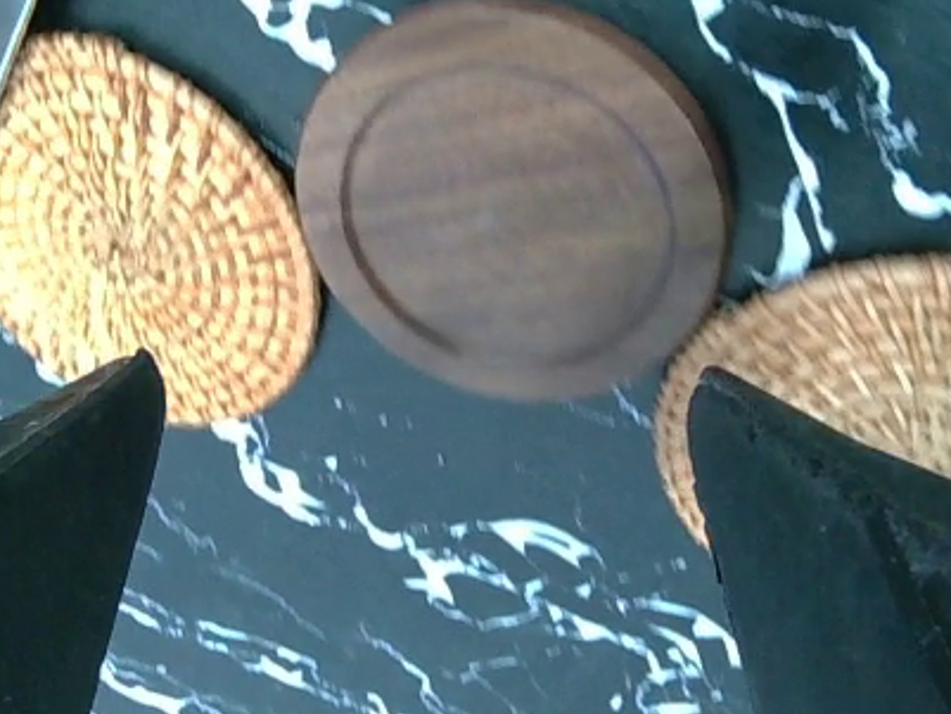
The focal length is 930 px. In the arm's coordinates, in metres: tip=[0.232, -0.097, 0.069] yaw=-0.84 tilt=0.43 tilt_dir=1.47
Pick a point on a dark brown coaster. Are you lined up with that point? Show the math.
Dark brown coaster: pixel (513, 221)
Where the gripper would land: (496, 237)
Error right in the image ≈ 0.004 m
Error up in the image ≈ 0.004 m
Image right, in the arm's axes = (cos(yaw), sin(yaw)) = (cos(-0.84), sin(-0.84)) = (0.667, -0.745)
Image up, in the arm's axes = (-sin(yaw), cos(yaw)) = (0.745, 0.667)
Move = error right · image right + error up · image up = 0.004 · (0.667, -0.745) + 0.004 · (0.745, 0.667) = (0.006, 0.000) m
New position = tip + move = (0.232, -0.097) + (0.006, 0.000) = (0.238, -0.097) m
Length of the move = √(0.006² + 0.000²) = 0.006 m
Lined up (within 0.02 m)? 0.006 < 0.02, so yes
